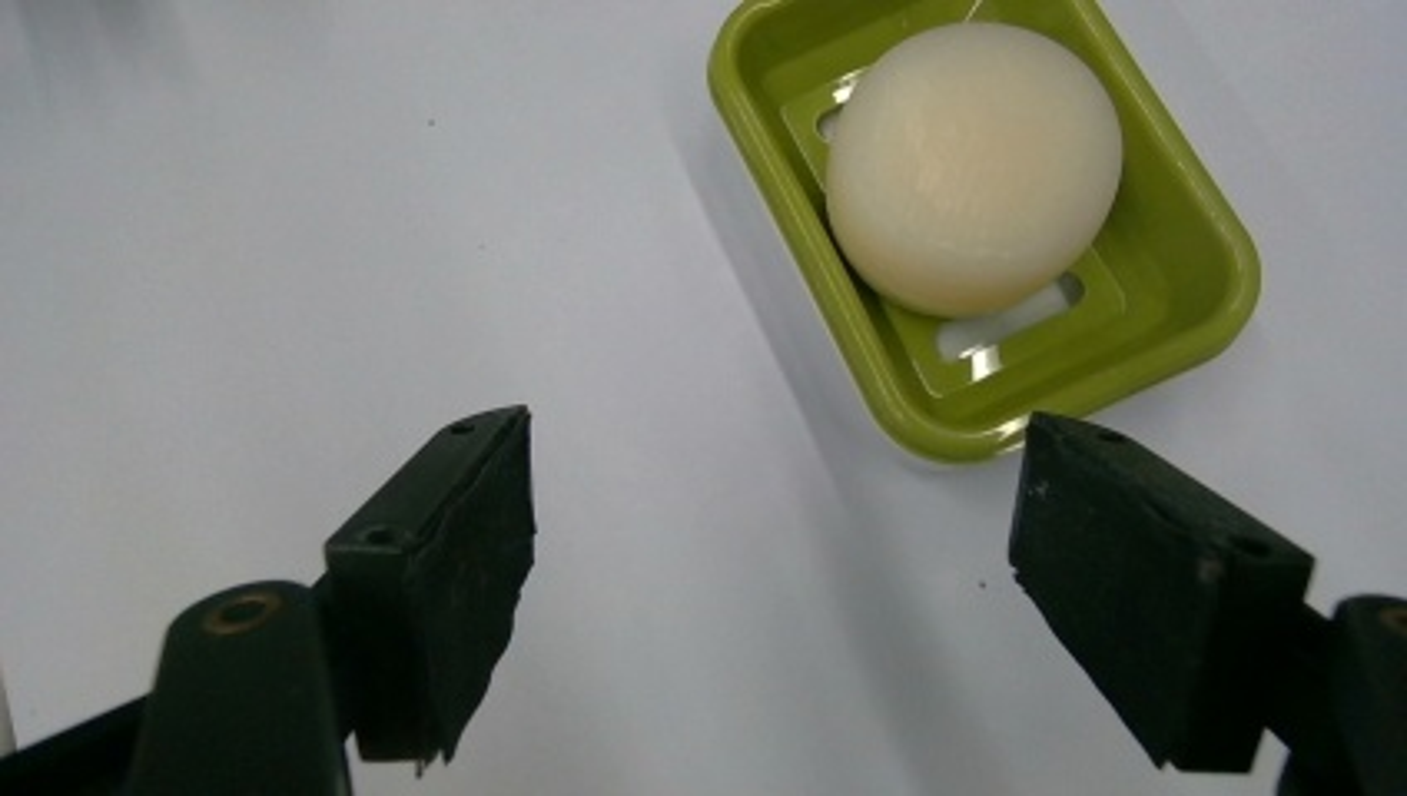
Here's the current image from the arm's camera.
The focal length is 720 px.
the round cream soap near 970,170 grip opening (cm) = 6.7
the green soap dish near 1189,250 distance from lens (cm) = 16.8
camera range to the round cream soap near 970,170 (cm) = 15.6
